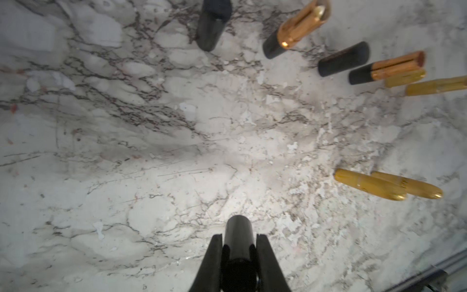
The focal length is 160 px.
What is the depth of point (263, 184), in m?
0.190
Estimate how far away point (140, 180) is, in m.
0.145
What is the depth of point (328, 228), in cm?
23.9
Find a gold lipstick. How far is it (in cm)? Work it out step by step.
Location: (313, 15)
Edges: (289, 18), (304, 36)
Span in pixels = sqrt((304 - 289)^2 + (36 - 18)^2) = 23 px
True span: about 1.8 cm
Depth = focal length * true span / span in pixels = 160 * 1.8 / 23 = 12.5 cm
